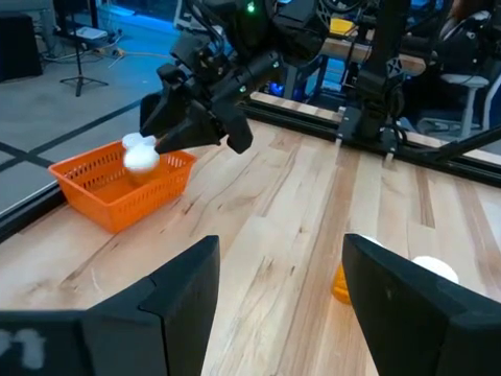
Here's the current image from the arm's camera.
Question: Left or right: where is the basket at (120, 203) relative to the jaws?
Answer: left

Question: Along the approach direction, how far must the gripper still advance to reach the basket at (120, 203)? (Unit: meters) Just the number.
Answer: 0.252

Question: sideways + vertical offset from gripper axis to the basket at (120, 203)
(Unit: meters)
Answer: 0.160 to the left, then 0.085 down

